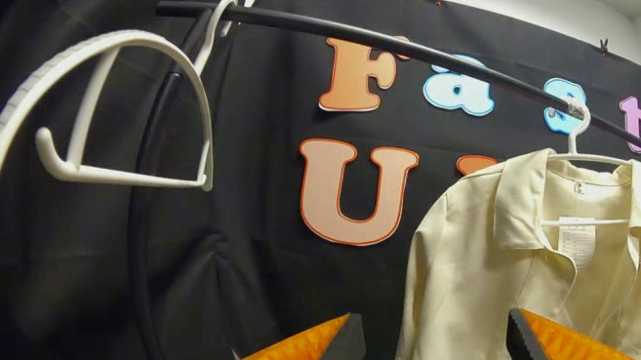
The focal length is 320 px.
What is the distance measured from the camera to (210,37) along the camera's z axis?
248mm

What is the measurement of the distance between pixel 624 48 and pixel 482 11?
1693mm

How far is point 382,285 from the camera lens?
0.791 meters

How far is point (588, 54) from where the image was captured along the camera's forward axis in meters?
0.797

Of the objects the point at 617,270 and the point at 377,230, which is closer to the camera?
the point at 617,270

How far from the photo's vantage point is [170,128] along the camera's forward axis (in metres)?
0.717

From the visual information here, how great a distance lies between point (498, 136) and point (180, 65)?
841 mm

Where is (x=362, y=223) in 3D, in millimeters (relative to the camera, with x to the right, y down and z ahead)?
(108, 132, 817)

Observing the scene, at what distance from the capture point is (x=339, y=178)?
843 millimetres

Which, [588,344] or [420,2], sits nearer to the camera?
[588,344]

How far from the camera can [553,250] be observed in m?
0.272

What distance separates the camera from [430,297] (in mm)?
327

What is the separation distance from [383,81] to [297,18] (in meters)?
0.672

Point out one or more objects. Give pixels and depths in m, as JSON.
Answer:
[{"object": "rail", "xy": [417, 53], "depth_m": 0.279}, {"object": "shirt", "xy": [535, 287], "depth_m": 0.275}]

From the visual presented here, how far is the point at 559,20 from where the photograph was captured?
4.415 ft

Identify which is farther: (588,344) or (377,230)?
(377,230)

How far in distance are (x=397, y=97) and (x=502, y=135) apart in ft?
1.115

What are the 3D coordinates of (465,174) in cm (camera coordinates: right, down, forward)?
(39.1, -1.8, 77.8)
